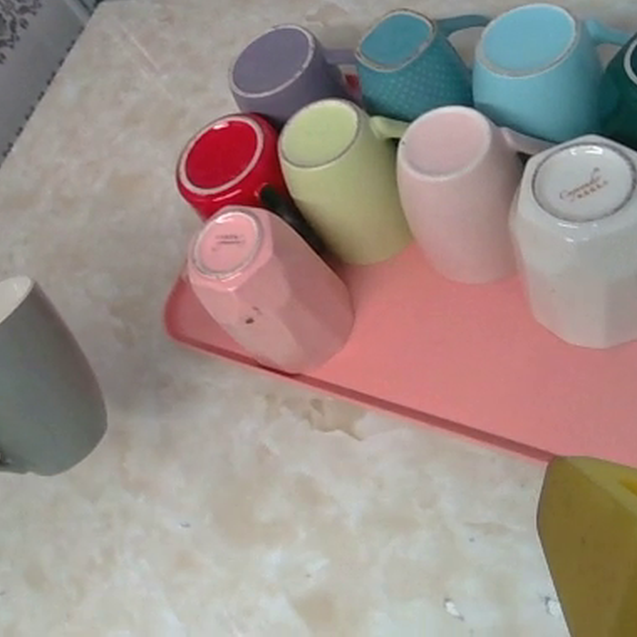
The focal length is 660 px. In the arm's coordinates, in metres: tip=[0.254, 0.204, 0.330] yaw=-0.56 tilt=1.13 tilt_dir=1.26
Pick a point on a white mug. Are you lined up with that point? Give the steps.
White mug: at (592, 235)
Spot straight below the gripper: below the picture
Error right in the picture ≈ 0.070 m
Error up in the picture ≈ 0.152 m
Picture right, in the arm's axes = (cos(yaw), sin(yaw)) = (cos(-0.56), sin(-0.56)) = (0.847, -0.531)
Picture up, in the arm's axes = (-sin(yaw), cos(yaw)) = (0.531, 0.847)
Move = error right * picture right + error up * picture up = 0.070 * (0.847, -0.531) + 0.152 * (0.531, 0.847) = (0.140, 0.092) m
Target = tip + move = (0.254, 0.204) + (0.140, 0.092) = (0.394, 0.296) m
Length of the move = sqrt(0.140^2 + 0.092^2) = 0.168 m
Lined up (within 0.02 m)? 0.168 >= 0.02, so no
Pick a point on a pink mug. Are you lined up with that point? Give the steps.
Pink mug: at (265, 285)
Spot straight below the gripper: below the picture
Error right in the picture ≈ -0.103 m
Error up in the picture ≈ 0.179 m
Picture right, in the arm's axes = (cos(yaw), sin(yaw)) = (cos(-0.56), sin(-0.56)) = (0.847, -0.531)
Picture up, in the arm's axes = (-sin(yaw), cos(yaw)) = (0.531, 0.847)
Move = error right * picture right + error up * picture up = -0.103 * (0.847, -0.531) + 0.179 * (0.531, 0.847) = (0.008, 0.206) m
Target = tip + move = (0.254, 0.204) + (0.008, 0.206) = (0.262, 0.410) m
Length of the move = sqrt(0.008^2 + 0.206^2) = 0.206 m
Lined up (within 0.02 m)? 0.206 >= 0.02, so no
